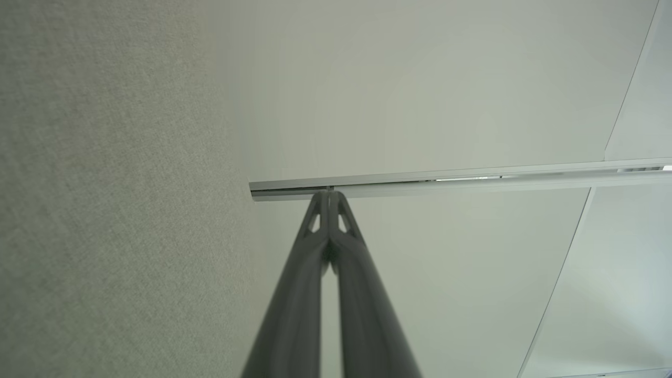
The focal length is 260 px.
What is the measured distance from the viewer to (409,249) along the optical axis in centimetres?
73.3

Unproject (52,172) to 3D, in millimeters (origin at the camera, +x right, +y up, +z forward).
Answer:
(-154, 4, 130)

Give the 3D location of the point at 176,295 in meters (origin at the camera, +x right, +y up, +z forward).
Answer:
(-0.137, -0.100, 0.215)

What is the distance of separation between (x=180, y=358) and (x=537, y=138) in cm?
77.4

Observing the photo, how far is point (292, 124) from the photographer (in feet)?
1.975

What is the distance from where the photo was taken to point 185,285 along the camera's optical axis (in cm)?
22.7

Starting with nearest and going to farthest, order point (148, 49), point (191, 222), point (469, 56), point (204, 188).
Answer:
point (148, 49) < point (191, 222) < point (204, 188) < point (469, 56)

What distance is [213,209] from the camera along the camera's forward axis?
0.283 meters

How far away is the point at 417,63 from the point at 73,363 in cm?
62.6

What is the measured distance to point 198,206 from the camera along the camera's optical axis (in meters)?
0.256

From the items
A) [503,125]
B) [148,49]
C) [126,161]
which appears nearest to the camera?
[126,161]

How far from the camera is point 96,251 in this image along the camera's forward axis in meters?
0.151

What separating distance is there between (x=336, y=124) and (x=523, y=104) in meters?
0.426

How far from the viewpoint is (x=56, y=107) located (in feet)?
0.439

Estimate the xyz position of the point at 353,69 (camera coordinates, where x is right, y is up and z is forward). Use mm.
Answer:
(38, 239, 546)

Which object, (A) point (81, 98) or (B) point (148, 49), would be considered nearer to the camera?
(A) point (81, 98)

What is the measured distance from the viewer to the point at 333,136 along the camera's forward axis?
24.08 inches

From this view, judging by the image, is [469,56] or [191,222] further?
[469,56]

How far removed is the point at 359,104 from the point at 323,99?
0.083 m

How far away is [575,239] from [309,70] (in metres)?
0.877

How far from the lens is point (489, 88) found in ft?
1.817

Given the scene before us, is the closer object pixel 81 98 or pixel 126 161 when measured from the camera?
pixel 81 98

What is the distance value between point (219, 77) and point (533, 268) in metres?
0.948
